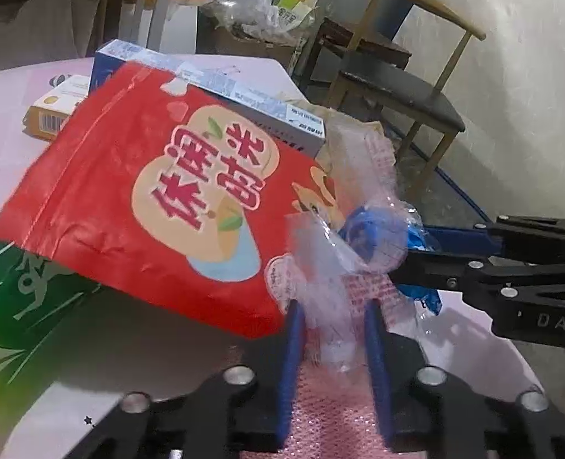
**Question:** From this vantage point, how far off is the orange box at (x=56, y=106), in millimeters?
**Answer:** 236 millimeters

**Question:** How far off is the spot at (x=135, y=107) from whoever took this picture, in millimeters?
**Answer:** 155 millimeters

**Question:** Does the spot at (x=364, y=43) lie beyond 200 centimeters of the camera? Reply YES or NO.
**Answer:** NO

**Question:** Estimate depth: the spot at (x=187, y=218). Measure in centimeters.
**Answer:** 14.0 centimeters

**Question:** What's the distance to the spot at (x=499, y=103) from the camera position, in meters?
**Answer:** 1.211 meters

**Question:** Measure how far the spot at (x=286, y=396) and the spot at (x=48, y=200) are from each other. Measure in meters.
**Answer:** 0.112 meters

